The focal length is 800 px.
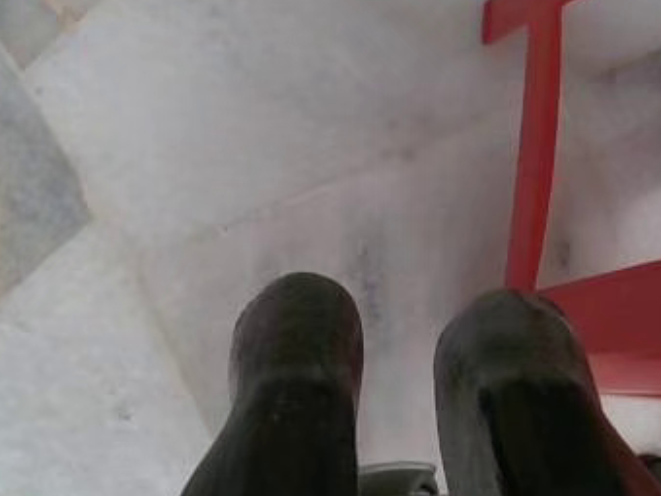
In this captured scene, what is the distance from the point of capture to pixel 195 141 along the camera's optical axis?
0.64 m

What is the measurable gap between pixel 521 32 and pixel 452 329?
24.39 inches

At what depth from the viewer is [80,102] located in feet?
2.09

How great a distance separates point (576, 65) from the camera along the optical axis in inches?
26.20

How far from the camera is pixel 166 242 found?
63.1 cm

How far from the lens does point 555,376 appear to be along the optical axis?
7.6 centimetres

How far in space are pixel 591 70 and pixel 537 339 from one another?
637 millimetres

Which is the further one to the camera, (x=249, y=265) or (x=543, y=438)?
(x=249, y=265)

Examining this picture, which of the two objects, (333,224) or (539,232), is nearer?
(539,232)

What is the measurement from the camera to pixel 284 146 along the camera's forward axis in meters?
0.65

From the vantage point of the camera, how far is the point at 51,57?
638 mm

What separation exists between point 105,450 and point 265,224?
0.719 ft

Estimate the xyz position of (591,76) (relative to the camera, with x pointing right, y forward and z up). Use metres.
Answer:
(0.220, 0.666, 0.143)

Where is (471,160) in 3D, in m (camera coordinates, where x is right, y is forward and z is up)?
(0.117, 0.654, 0.072)

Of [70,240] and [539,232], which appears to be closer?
[539,232]

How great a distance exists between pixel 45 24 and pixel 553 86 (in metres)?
0.40

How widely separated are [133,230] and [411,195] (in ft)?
0.74

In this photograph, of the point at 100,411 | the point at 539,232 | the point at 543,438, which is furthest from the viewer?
the point at 100,411

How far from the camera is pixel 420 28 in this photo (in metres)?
0.66

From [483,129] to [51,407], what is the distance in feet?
1.36

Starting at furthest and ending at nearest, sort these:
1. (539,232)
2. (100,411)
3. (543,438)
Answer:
(100,411)
(539,232)
(543,438)

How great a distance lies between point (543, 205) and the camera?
526 millimetres

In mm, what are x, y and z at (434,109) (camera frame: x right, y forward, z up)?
(86, 655, 113)
